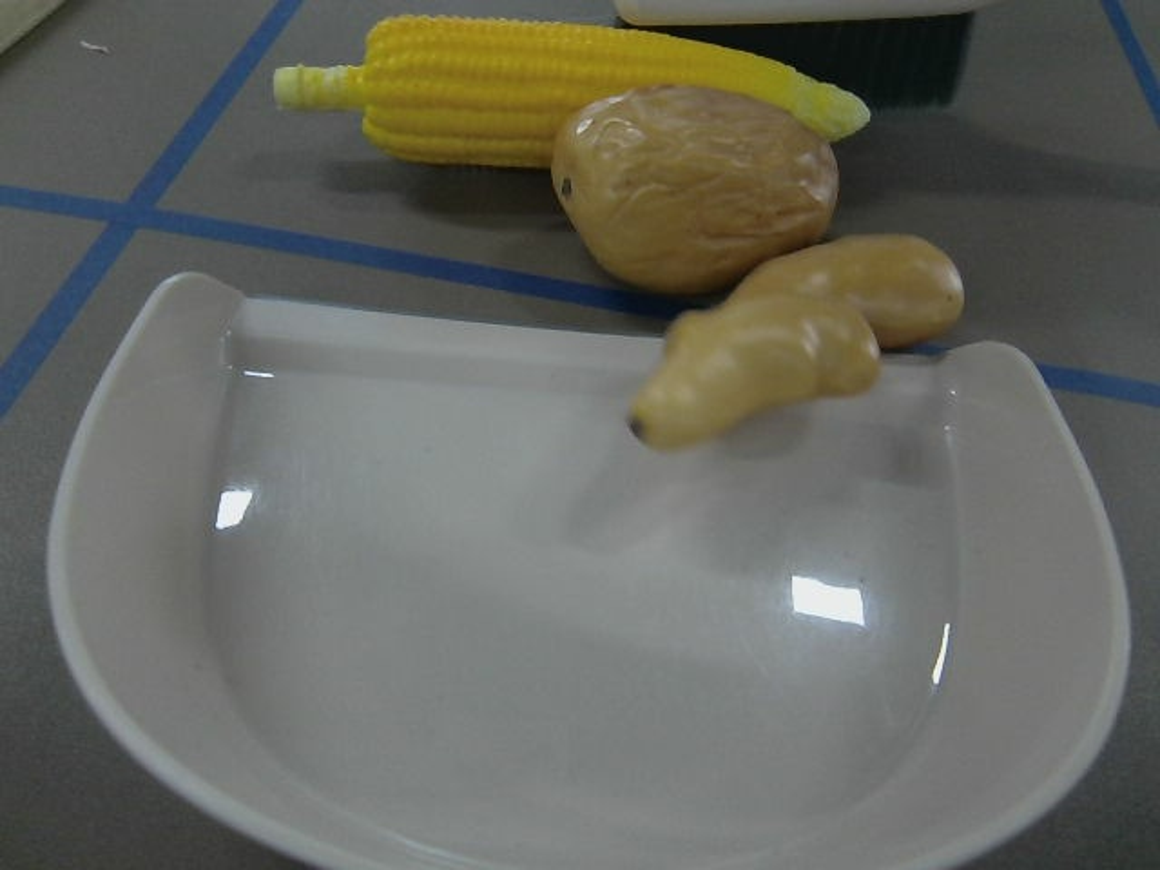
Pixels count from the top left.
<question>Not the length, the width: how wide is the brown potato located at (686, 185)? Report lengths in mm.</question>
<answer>A gripper closing on the brown potato located at (686, 185) needs an opening of about 89 millimetres.</answer>
